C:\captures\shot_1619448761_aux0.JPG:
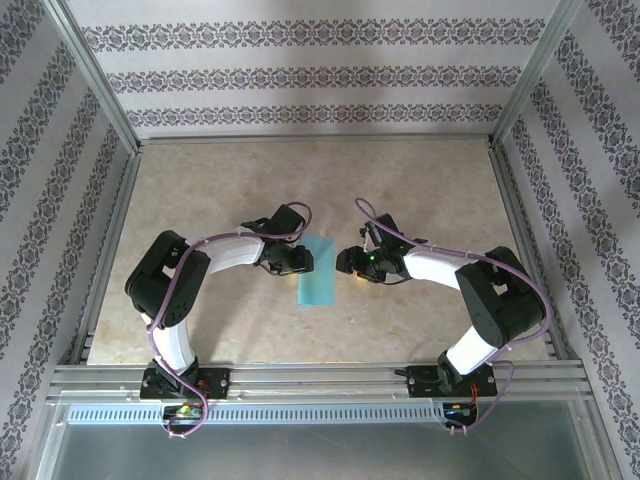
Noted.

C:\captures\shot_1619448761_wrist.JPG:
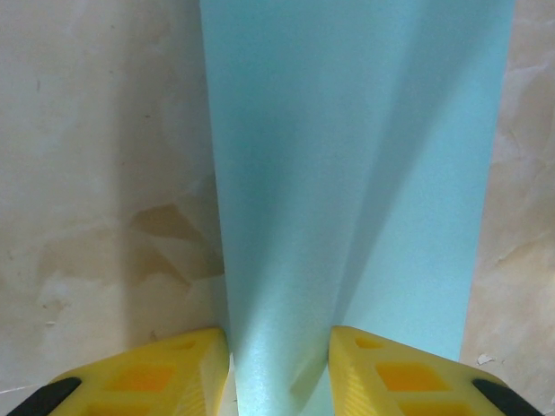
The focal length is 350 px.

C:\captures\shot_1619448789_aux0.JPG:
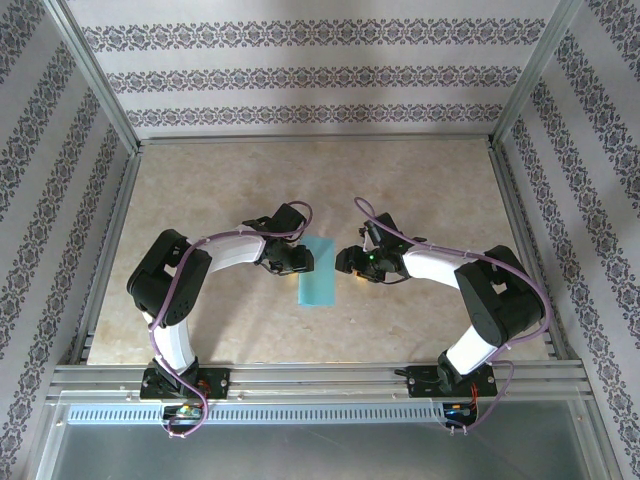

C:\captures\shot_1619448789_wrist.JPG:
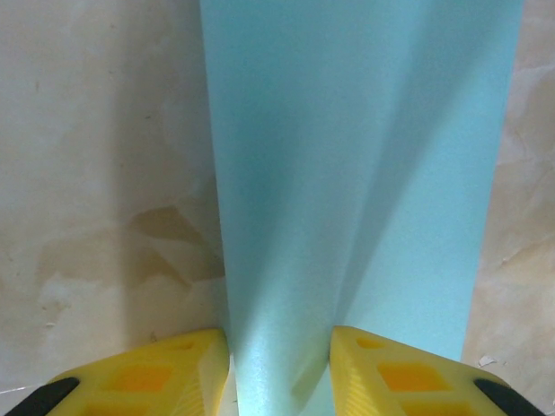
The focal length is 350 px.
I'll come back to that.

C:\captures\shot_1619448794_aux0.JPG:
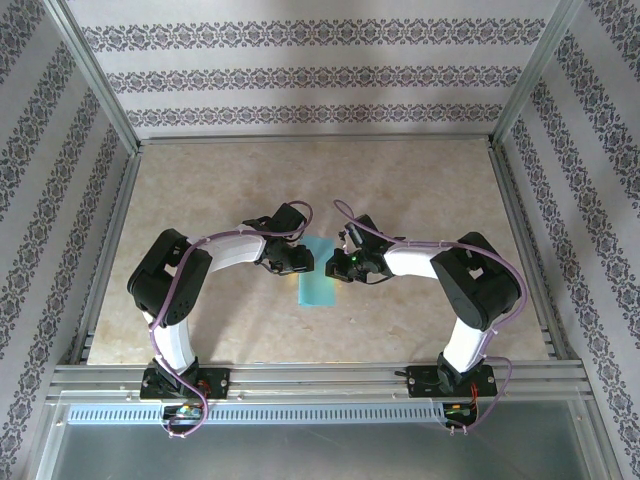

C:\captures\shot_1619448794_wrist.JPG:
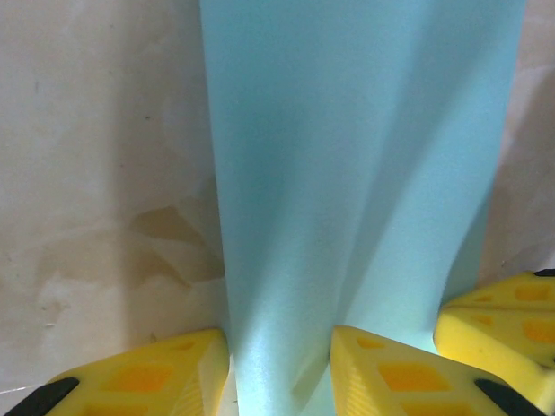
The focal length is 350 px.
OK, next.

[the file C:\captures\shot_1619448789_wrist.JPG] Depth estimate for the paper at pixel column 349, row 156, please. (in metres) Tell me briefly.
Estimated at 0.088 m.
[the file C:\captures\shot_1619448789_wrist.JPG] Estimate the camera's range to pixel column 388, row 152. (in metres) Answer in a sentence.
Its depth is about 0.093 m.
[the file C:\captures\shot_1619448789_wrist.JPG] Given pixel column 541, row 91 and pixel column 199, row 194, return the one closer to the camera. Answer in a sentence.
Pixel column 199, row 194 is closer.
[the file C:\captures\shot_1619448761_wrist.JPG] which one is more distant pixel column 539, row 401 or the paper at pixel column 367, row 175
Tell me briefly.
Farther: pixel column 539, row 401
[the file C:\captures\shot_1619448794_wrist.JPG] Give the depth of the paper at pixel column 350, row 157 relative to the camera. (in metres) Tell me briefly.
Close to 0.089 m.
